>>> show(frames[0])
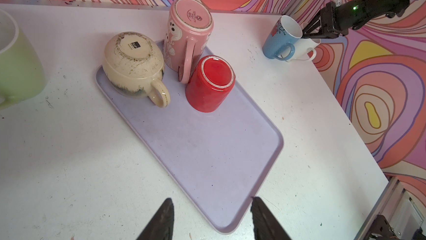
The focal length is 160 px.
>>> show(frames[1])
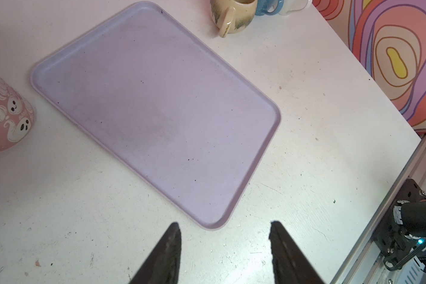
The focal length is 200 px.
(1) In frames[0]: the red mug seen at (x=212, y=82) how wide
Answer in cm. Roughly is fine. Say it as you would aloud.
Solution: eight centimetres
